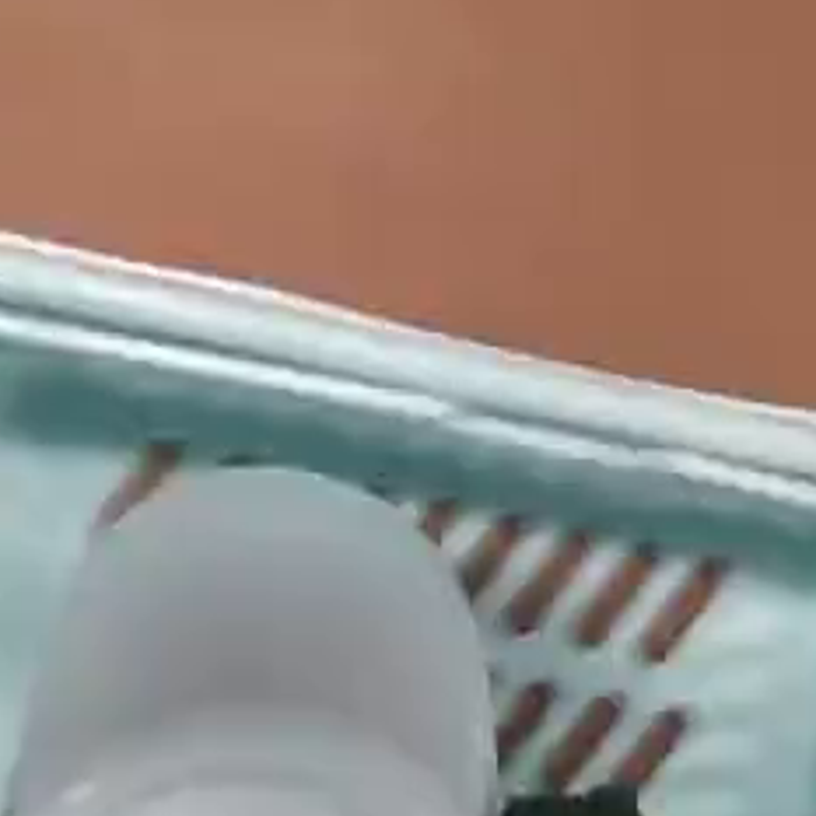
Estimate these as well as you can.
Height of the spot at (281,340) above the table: 152 millimeters
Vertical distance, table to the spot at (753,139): 0 millimeters
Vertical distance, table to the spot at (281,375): 150 millimeters
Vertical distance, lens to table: 350 millimeters
